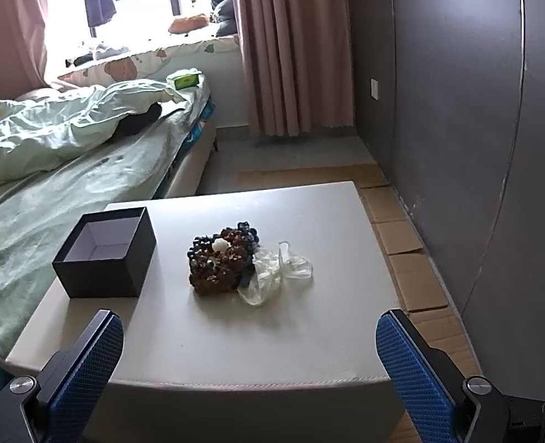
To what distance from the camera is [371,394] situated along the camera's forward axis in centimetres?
26.6

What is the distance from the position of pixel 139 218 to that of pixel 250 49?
1481mm

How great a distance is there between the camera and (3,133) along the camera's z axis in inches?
40.56

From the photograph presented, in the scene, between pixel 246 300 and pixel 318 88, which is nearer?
pixel 246 300

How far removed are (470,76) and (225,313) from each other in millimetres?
739

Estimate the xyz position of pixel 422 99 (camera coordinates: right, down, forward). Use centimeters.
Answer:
(47.9, -38.1, 95.9)

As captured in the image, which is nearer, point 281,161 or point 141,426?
point 141,426

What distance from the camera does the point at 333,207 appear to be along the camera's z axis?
0.495 meters

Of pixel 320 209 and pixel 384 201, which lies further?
pixel 384 201

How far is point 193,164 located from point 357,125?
1.060 meters

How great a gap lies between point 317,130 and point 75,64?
184.6 cm

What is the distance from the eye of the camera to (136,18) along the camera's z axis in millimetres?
2362

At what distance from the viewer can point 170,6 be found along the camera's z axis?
2.345 m

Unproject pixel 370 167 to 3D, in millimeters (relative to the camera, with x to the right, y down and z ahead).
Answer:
(473, -258, 1586)

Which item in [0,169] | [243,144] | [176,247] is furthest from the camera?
[243,144]

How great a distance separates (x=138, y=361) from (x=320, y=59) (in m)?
1.747

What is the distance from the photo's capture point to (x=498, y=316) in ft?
2.035

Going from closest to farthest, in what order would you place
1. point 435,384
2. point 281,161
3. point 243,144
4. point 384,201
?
1. point 435,384
2. point 384,201
3. point 281,161
4. point 243,144

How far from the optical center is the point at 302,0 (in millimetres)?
1490

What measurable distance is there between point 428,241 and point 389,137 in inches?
20.37

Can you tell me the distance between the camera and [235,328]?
1.075 feet

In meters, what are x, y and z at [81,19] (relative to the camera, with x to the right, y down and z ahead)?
(-1.606, -1.754, 2.220)

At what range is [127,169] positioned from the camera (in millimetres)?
754
